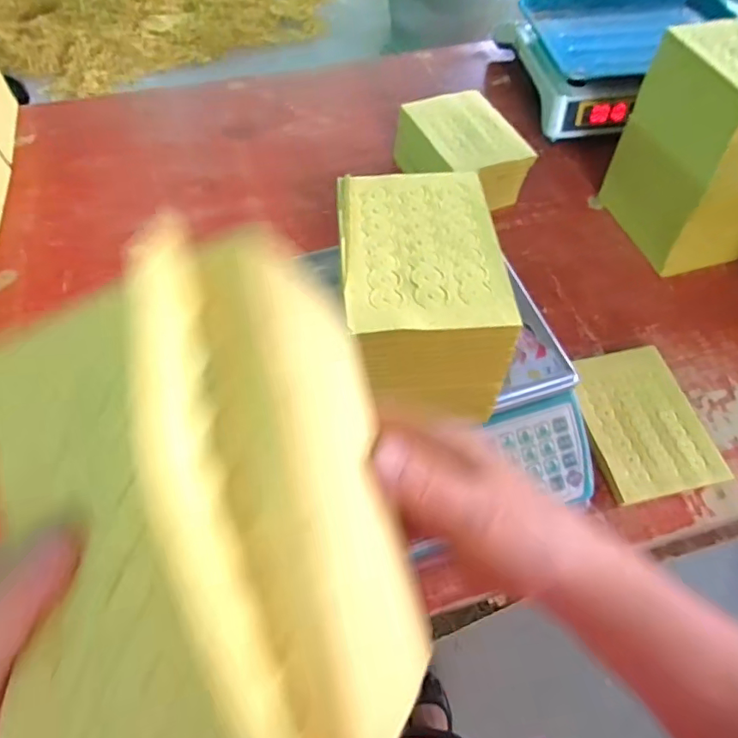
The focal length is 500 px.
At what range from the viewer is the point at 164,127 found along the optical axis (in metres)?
0.827

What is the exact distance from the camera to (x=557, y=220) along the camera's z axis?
69.3cm

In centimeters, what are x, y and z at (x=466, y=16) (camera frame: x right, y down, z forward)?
(42.3, -153.0, 218.2)

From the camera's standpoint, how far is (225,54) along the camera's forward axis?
7.785ft

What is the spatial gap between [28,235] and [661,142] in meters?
0.806

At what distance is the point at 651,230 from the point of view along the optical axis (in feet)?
2.103

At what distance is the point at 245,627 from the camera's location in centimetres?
13.5

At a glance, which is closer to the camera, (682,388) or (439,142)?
(682,388)

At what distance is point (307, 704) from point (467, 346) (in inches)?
9.86

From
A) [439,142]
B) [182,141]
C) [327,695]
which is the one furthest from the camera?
[182,141]

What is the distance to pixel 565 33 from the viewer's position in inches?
30.15

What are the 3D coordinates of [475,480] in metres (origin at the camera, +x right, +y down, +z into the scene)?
(0.048, 0.050, 0.224)

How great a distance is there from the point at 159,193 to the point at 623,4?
789 millimetres

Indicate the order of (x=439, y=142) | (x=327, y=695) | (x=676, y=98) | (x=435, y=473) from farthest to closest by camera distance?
(x=439, y=142)
(x=676, y=98)
(x=435, y=473)
(x=327, y=695)

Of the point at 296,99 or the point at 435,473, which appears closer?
the point at 435,473

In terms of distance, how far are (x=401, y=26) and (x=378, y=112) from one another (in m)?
1.902

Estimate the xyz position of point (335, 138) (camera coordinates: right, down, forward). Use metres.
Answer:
(-0.052, -0.363, 0.791)

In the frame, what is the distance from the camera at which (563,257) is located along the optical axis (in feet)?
2.176

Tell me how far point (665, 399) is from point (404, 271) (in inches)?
14.14

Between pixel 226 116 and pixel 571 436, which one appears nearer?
pixel 571 436

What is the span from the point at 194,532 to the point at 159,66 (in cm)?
280.2

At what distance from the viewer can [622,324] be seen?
60.6 cm

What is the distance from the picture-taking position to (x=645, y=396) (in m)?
0.544
